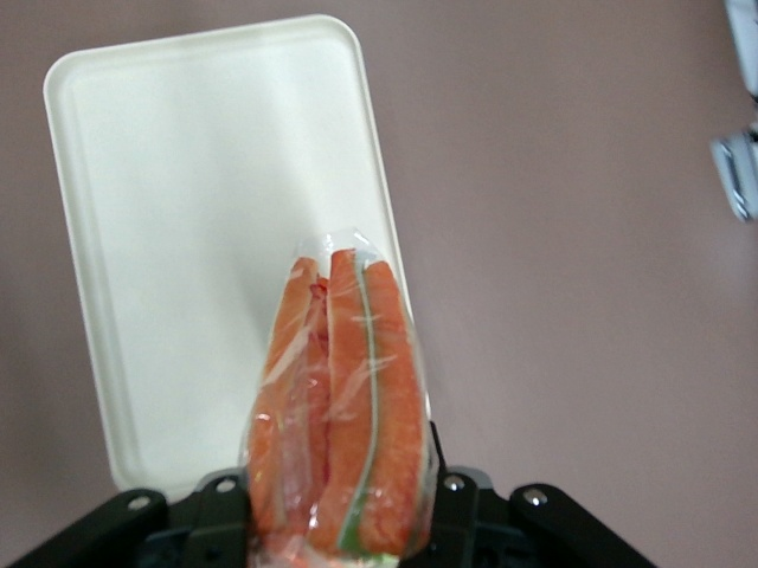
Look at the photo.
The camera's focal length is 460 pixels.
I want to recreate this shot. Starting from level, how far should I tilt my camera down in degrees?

86°

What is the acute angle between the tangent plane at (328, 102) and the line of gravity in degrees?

89°

